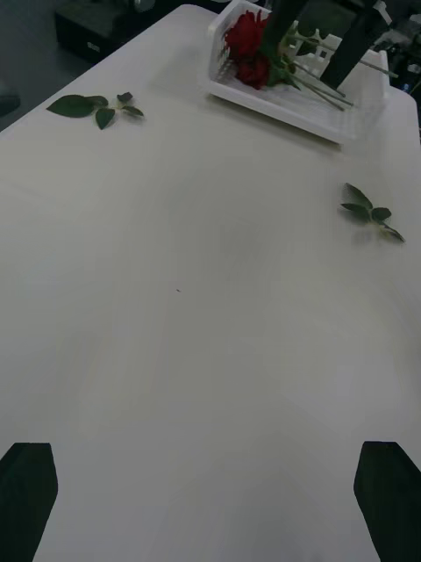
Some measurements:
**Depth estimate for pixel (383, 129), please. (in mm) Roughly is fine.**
821 mm

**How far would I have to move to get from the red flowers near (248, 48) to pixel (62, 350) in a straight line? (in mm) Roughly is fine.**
697 mm

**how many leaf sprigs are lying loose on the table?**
there are two leaf sprigs lying on the table.

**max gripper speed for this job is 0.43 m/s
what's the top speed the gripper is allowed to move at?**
the gripper can move at up to 0.43 m/s.

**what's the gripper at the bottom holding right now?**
nothing, it's empty

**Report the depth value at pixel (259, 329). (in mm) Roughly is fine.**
433 mm

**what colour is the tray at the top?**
the tray is white.

